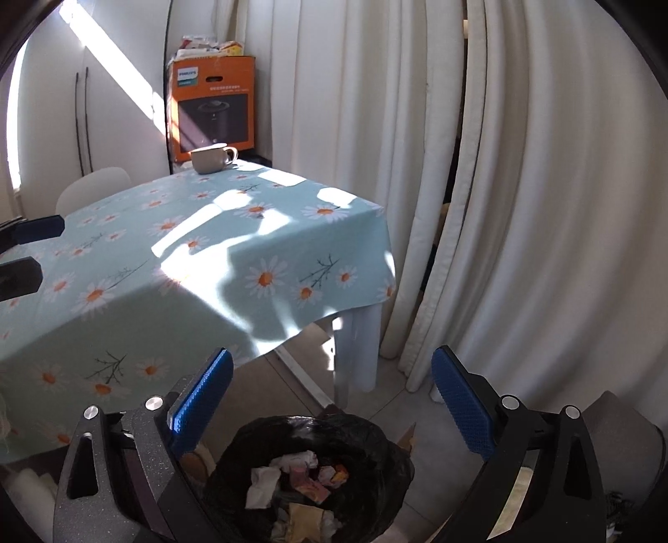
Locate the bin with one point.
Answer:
(309, 468)

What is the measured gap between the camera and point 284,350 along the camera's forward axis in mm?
1039

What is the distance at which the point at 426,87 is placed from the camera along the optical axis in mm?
491

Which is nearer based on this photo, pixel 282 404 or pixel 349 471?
pixel 349 471

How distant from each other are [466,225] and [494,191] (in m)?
0.11

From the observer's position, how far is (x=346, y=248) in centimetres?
36.1

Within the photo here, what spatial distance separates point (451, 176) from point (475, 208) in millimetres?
150

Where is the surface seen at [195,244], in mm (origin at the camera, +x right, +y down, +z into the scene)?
(-149, -39, 261)

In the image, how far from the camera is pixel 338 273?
1.248ft

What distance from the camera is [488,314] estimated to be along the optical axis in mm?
587

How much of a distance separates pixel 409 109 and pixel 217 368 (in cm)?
68.1

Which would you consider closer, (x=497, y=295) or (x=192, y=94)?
(x=497, y=295)

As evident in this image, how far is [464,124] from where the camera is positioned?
1.500ft

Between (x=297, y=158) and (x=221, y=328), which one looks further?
(x=297, y=158)

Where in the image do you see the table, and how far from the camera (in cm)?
(209, 259), 24.0 cm

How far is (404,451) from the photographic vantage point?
318 millimetres

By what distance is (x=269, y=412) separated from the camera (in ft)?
2.63

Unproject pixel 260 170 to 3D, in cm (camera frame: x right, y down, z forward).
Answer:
(-16.6, -27.0, 58.0)

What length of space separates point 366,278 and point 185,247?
0.27 meters
